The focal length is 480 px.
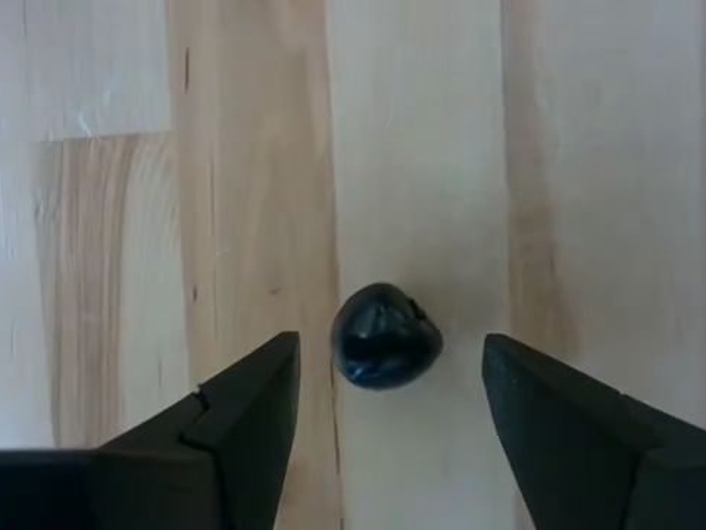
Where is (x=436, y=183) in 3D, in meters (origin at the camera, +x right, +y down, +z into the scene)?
(0.022, -0.021, 0.125)

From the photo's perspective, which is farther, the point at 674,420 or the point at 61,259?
the point at 61,259

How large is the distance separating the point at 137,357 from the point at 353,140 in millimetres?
86

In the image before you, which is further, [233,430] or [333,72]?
[333,72]

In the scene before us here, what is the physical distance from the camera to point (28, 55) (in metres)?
0.13

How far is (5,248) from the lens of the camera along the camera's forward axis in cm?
13.5

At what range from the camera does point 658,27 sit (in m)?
0.12

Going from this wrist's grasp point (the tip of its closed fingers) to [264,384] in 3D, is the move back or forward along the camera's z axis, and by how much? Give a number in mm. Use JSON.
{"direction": "back", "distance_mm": 32}

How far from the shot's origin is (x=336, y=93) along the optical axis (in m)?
0.12

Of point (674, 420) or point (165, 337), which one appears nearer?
point (674, 420)

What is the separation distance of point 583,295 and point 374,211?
59 millimetres

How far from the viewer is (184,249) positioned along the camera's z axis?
0.13 meters

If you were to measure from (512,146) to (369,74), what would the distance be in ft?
0.14

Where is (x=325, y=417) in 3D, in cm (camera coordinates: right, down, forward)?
(-0.8, 4.2, 13.2)

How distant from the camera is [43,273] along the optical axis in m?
0.14

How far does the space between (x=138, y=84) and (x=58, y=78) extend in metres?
0.02

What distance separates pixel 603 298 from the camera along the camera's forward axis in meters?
0.12

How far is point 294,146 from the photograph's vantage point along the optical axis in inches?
5.00

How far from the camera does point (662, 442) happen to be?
0.06 metres

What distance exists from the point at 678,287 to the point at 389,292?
0.251 ft

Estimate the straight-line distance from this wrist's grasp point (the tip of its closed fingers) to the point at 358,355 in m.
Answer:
0.008

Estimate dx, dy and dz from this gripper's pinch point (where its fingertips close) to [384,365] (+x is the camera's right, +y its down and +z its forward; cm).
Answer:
(-0.2, 0.3, 0.1)

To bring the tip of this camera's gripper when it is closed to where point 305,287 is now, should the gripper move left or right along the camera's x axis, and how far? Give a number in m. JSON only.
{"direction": "left", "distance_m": 0.022}

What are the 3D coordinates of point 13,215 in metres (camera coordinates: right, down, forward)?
(-0.097, -0.014, 0.134)

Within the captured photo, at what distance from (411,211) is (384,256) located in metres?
0.01
